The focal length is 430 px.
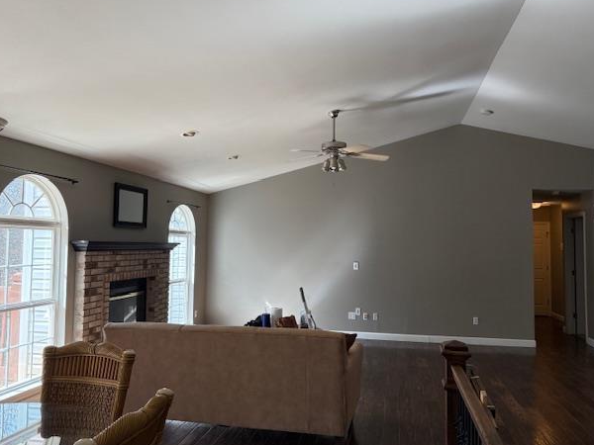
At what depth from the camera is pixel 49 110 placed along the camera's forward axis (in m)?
3.50

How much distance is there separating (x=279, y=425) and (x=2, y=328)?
2.69m

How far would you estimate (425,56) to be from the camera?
155 inches

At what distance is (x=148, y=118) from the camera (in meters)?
4.07

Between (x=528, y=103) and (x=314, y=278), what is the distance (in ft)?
13.5

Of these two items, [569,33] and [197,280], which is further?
[197,280]

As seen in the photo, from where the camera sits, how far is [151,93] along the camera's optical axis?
3.54 metres

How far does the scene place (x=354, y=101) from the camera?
4.79 m

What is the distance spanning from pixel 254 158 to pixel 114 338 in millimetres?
3500

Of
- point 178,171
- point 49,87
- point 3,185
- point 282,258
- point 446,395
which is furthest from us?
point 282,258

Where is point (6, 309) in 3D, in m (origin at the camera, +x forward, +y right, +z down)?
(3.97, -2.62, 0.78)

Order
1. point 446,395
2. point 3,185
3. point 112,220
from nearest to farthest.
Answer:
point 446,395 → point 3,185 → point 112,220

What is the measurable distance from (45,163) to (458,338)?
19.8ft

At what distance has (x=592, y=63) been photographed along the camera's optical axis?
3.99 metres

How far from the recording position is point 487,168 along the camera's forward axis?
22.3 feet

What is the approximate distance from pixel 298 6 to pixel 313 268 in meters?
5.20

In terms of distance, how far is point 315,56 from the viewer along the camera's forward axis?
3445 millimetres

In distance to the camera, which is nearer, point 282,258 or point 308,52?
point 308,52

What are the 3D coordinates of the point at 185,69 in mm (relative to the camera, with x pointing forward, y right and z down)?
(3223, -822, -1130)

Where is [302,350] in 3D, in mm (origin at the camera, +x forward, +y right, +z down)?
(3138, 40, 927)

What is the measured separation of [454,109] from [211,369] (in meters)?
4.74

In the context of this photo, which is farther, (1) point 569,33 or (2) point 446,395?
(1) point 569,33

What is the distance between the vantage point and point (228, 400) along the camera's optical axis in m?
3.26
